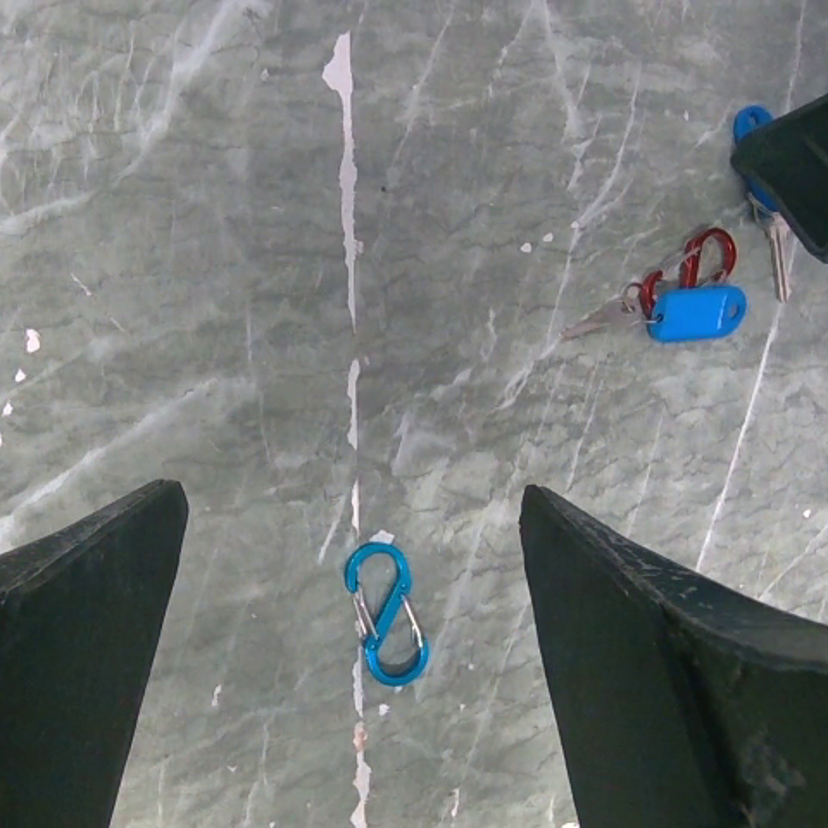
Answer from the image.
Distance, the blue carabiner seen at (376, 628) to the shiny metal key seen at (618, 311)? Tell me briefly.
About 6 inches, straight-line.
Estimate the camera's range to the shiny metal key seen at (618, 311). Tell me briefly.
About 11 inches from the camera.
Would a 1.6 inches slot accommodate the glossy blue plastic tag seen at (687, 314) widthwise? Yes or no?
yes
